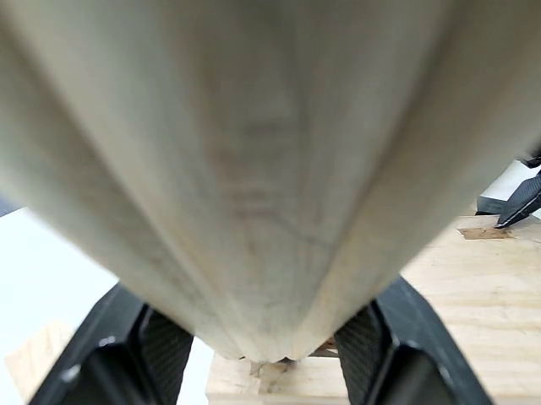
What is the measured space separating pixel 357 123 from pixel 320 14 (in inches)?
0.54

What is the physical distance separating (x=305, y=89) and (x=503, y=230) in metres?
0.254

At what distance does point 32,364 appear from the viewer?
153 millimetres

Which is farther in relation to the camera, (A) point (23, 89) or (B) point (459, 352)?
(B) point (459, 352)

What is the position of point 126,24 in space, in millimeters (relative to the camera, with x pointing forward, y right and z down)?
(29, -16, -22)

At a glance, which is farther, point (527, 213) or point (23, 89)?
point (527, 213)

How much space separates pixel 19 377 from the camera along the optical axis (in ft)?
0.478

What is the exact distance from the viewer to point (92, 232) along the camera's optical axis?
46 millimetres

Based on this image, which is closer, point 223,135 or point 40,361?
point 223,135

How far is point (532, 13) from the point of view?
0.029m

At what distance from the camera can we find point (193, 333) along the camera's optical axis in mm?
71

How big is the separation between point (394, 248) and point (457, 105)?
0.027m

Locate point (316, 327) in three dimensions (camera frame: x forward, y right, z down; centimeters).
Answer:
(7.0, 1.3, 3.1)

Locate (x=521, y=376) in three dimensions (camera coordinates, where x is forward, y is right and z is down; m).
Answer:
(0.111, 0.112, 0.072)

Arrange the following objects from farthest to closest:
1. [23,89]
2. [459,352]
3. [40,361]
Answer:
[40,361] → [459,352] → [23,89]

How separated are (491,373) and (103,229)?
0.157m

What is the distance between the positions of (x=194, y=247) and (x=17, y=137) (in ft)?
0.100

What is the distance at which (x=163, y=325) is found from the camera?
63 millimetres

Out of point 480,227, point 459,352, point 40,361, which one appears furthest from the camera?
point 480,227

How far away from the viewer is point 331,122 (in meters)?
0.036

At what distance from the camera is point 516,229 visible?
0.211 metres

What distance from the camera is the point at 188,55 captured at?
31mm
